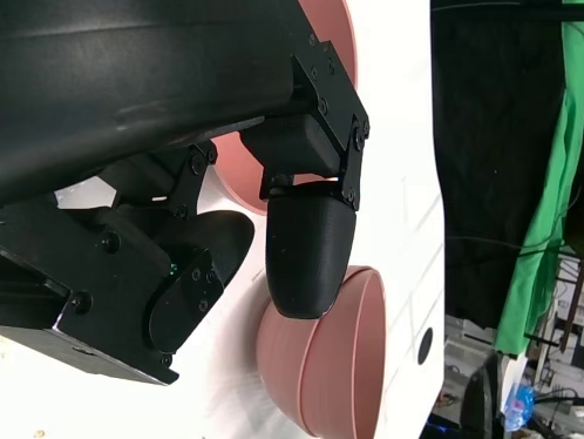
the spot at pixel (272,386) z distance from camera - 29.8 centimetres
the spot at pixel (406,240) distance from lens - 54.6 centimetres
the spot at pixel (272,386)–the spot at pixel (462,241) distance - 80.9 centimetres
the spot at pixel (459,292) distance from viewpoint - 109.3 centimetres
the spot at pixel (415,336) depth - 65.1 centimetres
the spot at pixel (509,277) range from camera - 99.5 centimetres
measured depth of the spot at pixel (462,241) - 100.6 centimetres
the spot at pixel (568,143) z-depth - 84.1 centimetres
